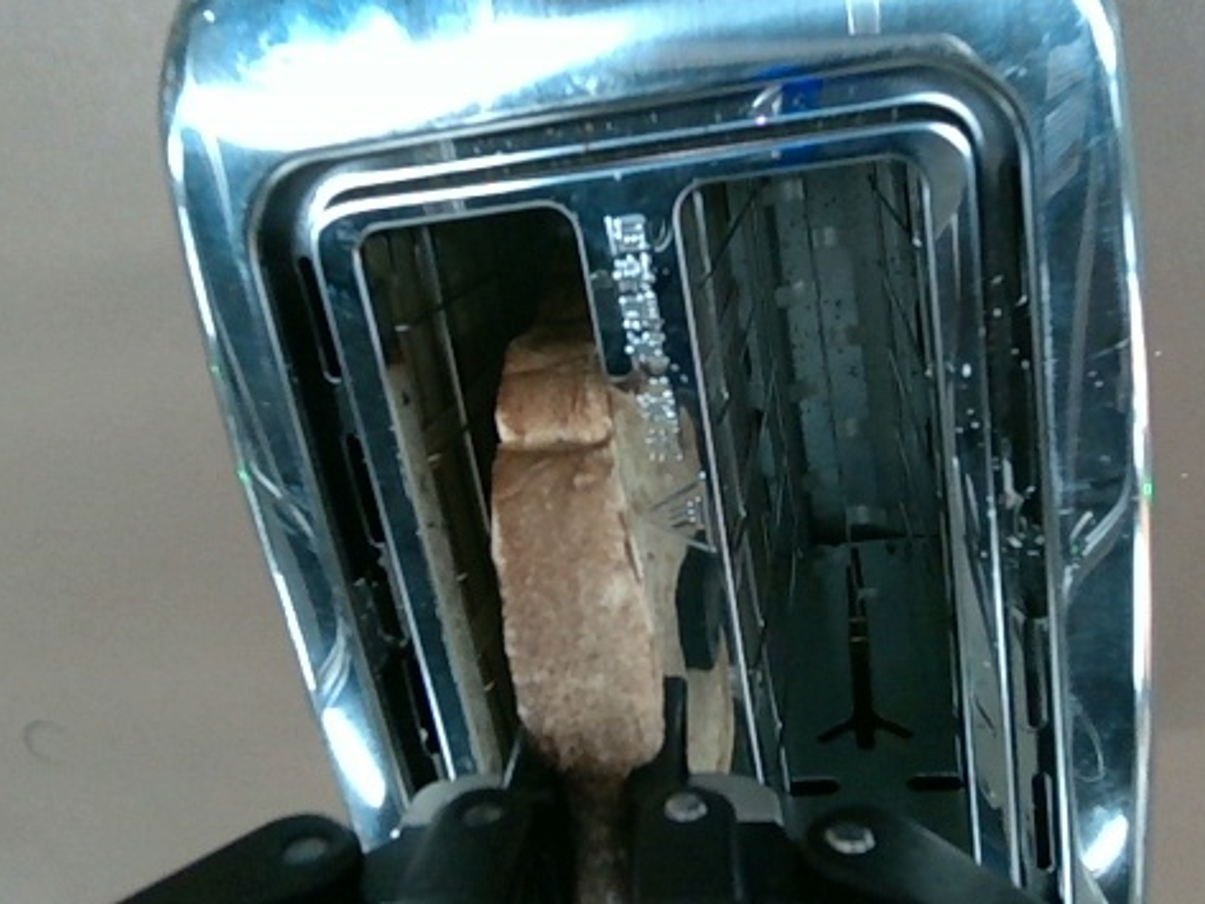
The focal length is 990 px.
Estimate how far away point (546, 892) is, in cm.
12.6
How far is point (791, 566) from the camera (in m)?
0.237
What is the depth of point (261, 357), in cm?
15.9
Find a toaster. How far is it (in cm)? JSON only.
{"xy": [742, 52], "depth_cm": 13.6}
